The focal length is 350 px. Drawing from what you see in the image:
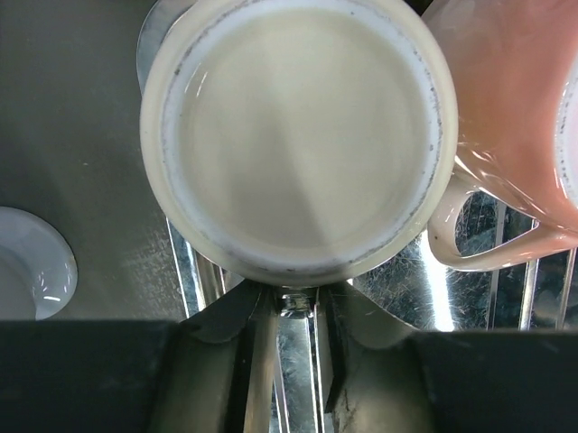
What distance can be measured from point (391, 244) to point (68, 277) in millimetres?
170

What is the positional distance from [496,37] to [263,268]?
8.6 centimetres

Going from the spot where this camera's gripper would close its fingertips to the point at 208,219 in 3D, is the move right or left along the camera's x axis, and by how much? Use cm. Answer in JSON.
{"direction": "left", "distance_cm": 2.4}

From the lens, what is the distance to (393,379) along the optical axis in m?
0.031

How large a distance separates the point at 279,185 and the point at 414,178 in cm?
3.5

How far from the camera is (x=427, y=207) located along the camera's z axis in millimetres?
93

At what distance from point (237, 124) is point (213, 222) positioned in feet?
0.087

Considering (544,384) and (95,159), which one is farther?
(95,159)

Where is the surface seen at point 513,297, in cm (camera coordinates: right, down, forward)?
(12.8, 4.7, 20.4)

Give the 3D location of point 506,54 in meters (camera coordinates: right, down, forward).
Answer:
(0.053, -0.041, 0.087)

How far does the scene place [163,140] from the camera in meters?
0.088

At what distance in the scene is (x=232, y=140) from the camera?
90 mm

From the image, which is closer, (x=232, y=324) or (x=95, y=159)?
(x=232, y=324)

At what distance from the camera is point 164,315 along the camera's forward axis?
0.642 ft

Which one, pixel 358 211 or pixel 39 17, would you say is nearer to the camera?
pixel 358 211

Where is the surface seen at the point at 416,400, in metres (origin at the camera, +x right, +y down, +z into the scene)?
(0.011, 0.016, 0.030)

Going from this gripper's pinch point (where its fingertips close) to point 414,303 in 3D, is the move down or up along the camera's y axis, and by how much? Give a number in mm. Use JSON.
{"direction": "down", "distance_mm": 30}

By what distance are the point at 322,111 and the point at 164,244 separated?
12.6 centimetres

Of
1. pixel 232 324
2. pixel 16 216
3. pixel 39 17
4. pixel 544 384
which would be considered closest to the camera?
pixel 544 384

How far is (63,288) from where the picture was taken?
0.599 feet

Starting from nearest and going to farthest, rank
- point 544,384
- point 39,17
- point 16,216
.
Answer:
point 544,384 → point 39,17 → point 16,216

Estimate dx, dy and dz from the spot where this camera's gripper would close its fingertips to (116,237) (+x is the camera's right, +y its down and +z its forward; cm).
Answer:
(-9.2, -0.9, 3.1)

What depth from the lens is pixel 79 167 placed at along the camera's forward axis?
0.168m

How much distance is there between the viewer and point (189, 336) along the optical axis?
35mm

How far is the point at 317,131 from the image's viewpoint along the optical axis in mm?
90

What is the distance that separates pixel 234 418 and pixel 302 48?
8.1 cm

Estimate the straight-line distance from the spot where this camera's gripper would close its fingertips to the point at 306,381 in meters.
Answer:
0.104
